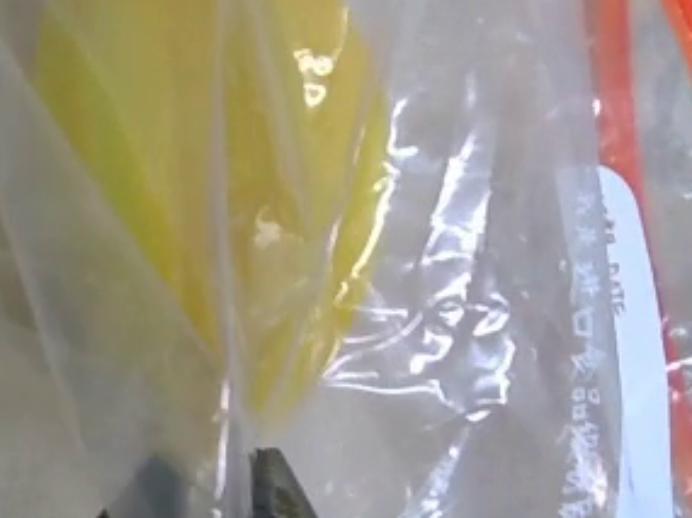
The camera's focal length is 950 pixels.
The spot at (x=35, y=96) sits 16.9 centimeters from the camera.
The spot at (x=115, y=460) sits 18.1 centimeters from the camera.
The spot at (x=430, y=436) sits 25.2 centimeters from the camera.
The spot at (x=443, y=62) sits 24.5 centimeters from the camera.
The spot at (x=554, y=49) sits 27.3 centimeters from the camera.
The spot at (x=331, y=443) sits 22.7 centimeters from the camera.
